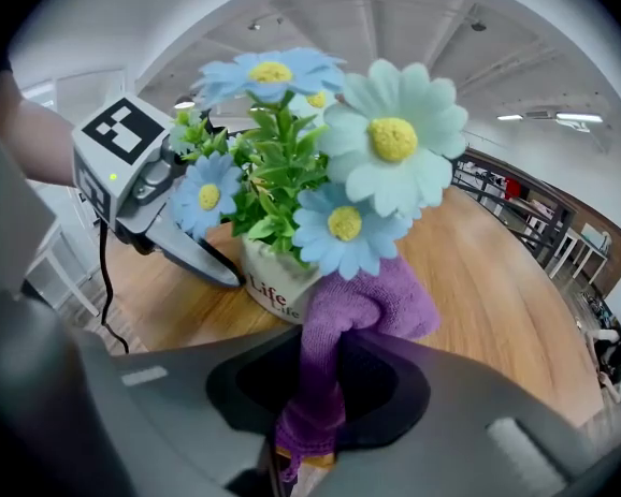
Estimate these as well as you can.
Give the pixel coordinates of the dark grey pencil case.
not in frame
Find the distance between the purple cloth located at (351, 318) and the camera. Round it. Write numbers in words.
nine centimetres
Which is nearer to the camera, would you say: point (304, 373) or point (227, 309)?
point (304, 373)
